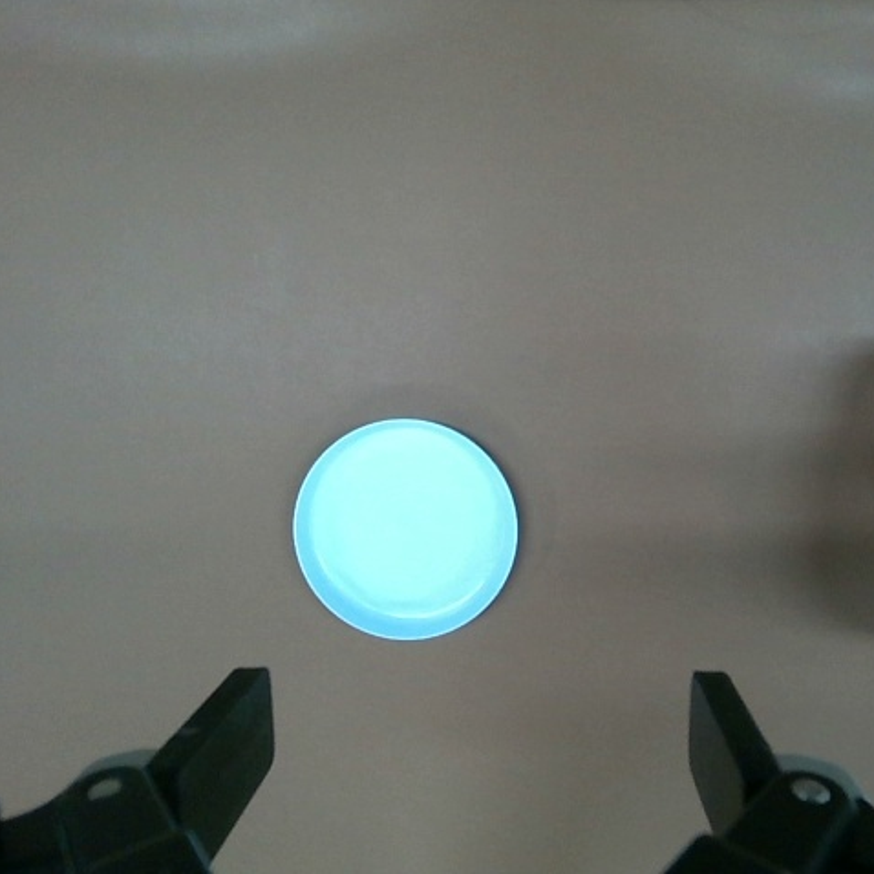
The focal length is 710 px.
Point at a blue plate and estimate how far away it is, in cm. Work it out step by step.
Position in the image: (406, 527)
Edge pixels: (293, 529), (518, 529)
Apparent size = 518 - 293 = 225 px
Real size: about 18.7 cm
Depth = focal length * real size / apparent size = 710 * 18.7 / 225 = 59.0 cm
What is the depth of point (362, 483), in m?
0.598
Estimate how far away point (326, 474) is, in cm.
59.2
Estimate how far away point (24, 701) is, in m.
0.616
